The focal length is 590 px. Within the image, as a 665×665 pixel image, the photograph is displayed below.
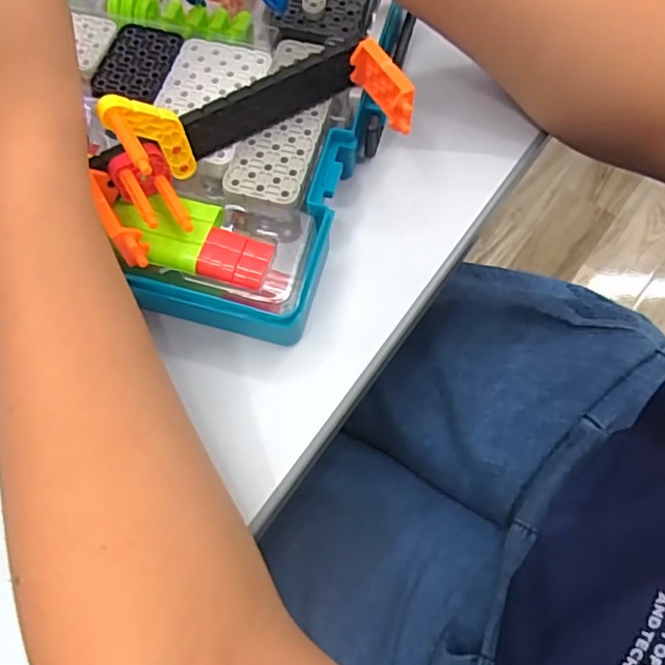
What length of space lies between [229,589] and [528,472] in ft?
0.85

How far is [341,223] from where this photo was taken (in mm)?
322

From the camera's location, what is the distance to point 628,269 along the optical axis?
38.58 inches

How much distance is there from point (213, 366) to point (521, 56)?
0.22 meters

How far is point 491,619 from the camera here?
1.182 ft

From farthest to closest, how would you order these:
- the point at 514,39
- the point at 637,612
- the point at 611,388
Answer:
the point at 611,388, the point at 514,39, the point at 637,612

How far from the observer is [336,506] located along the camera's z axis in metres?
0.40

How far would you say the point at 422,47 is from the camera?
36.2cm

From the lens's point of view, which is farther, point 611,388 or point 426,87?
point 611,388

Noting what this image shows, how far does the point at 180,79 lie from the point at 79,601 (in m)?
0.25

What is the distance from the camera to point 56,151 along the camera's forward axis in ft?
0.68

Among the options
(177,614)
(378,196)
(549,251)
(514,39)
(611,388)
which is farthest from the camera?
(549,251)

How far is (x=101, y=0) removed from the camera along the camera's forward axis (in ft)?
1.09

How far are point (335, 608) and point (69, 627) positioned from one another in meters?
0.23

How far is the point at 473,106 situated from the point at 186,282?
20.5cm

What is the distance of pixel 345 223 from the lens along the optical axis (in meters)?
0.32

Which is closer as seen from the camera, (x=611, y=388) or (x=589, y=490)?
(x=589, y=490)

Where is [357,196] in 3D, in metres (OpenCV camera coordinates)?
(0.014, -0.077, 0.330)

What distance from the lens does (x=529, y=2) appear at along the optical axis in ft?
0.92

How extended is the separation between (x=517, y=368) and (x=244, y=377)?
0.741 feet

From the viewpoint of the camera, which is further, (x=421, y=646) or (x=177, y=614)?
(x=421, y=646)

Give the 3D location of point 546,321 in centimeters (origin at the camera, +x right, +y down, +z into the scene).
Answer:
(15.8, -0.8, 43.9)

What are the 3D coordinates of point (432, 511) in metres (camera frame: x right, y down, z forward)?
(0.072, 0.130, 0.428)
